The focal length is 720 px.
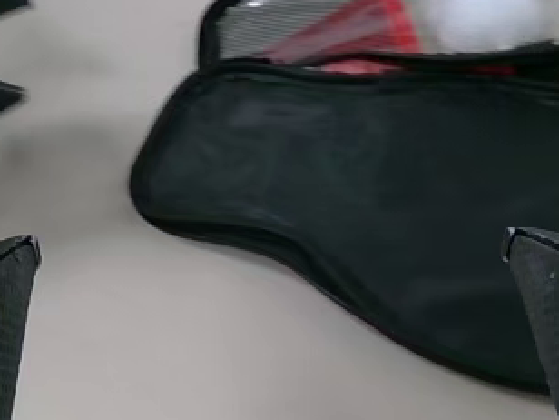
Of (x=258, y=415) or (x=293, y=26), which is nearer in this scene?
(x=258, y=415)

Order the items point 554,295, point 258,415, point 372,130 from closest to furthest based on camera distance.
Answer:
point 554,295 < point 258,415 < point 372,130

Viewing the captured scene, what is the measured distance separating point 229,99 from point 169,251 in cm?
10.6

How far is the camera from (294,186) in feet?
1.096

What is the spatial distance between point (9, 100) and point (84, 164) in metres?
0.066

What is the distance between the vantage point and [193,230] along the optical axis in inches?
12.88

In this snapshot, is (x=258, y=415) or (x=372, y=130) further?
(x=372, y=130)

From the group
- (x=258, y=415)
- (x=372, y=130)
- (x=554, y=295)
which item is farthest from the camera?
(x=372, y=130)

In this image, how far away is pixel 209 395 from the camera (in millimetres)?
260

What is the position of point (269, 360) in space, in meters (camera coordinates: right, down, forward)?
(-0.004, 0.056, 0.271)

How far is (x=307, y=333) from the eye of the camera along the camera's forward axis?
0.918 ft

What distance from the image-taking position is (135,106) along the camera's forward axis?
402 millimetres

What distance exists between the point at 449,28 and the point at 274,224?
169 mm

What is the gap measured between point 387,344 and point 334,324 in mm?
21

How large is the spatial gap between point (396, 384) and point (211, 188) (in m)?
0.129

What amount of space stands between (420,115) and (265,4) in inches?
5.95

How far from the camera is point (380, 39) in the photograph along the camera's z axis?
423 mm

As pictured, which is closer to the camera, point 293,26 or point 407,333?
point 407,333

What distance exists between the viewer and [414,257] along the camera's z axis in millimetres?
296

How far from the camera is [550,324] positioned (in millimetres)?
98

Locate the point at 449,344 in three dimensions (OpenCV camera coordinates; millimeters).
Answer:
(60, 48, 265)

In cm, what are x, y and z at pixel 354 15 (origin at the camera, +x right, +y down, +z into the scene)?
(4.5, -11.9, 44.5)

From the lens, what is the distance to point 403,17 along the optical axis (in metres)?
0.440
